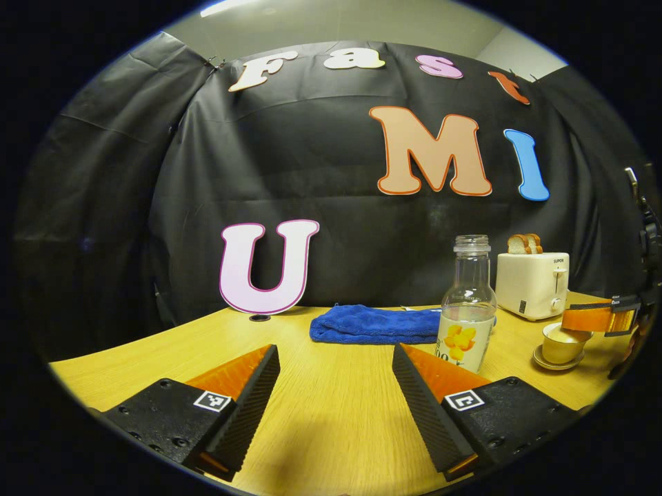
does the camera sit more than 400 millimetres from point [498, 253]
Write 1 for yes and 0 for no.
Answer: 1
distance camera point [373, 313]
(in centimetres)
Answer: 45.0 centimetres
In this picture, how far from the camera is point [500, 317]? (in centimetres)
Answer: 39.1 centimetres
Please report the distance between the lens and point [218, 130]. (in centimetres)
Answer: 60.9 centimetres
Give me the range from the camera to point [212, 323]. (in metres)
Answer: 0.443 metres
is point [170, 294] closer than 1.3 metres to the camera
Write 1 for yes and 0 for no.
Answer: 1
